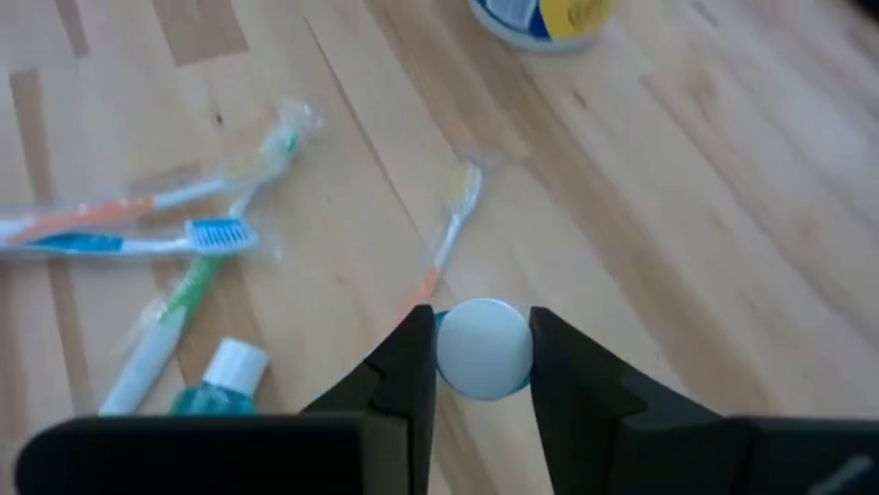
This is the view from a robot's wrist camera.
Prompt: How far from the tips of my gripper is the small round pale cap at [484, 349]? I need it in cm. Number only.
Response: 1.6

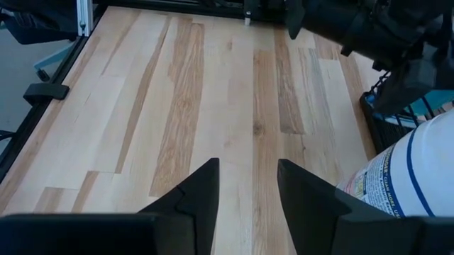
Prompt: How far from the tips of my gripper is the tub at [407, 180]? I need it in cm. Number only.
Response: 10.5

